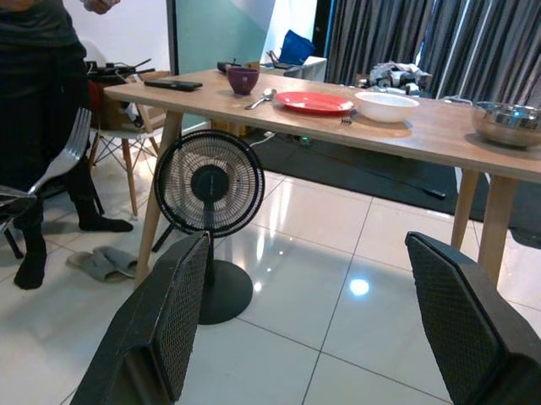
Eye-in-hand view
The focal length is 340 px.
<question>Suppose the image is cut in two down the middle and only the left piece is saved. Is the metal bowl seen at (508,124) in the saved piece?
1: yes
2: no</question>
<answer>2</answer>
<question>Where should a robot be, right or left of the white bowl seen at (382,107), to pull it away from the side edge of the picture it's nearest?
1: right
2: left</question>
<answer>2</answer>
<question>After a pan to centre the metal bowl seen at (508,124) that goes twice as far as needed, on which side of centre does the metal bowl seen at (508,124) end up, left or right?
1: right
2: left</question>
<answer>2</answer>
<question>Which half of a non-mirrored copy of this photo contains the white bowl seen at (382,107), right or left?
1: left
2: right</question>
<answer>2</answer>
